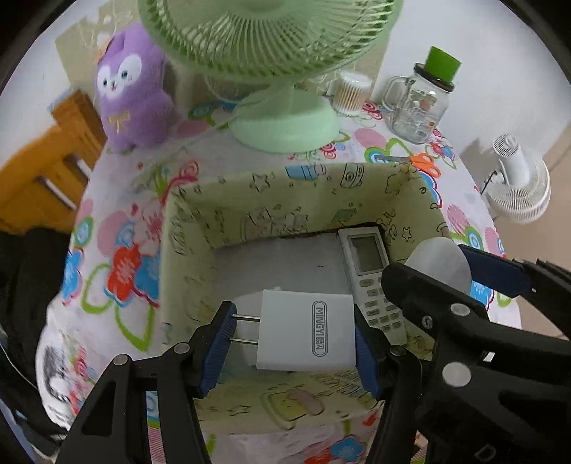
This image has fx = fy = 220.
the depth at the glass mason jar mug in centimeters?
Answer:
23.2 cm
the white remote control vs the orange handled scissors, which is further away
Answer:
the orange handled scissors
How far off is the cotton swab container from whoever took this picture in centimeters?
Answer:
27.3 cm
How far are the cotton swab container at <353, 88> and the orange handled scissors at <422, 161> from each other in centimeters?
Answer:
16.9 cm
